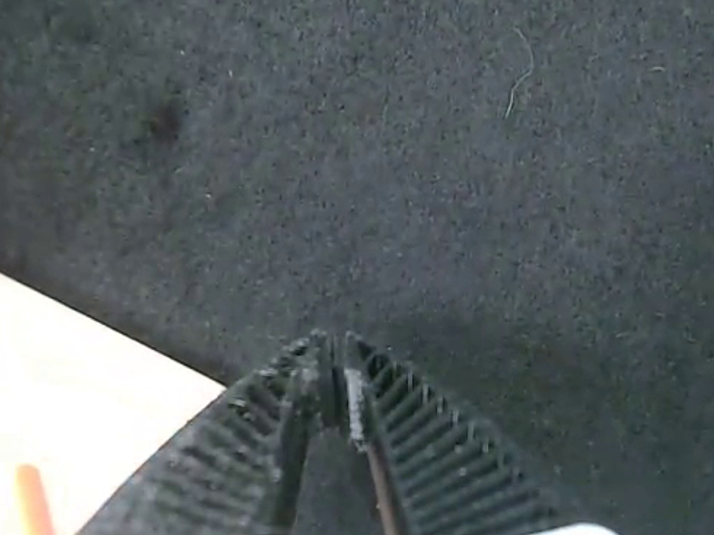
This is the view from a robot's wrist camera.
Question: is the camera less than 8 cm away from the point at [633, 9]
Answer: No

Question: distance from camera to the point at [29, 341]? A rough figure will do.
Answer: 14 cm

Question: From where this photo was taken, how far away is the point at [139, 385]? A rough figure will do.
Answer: 14 cm

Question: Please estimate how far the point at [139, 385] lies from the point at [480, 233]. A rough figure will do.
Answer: 8 cm

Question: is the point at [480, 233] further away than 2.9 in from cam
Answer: Yes

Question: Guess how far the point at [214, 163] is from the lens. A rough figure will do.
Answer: 15 cm

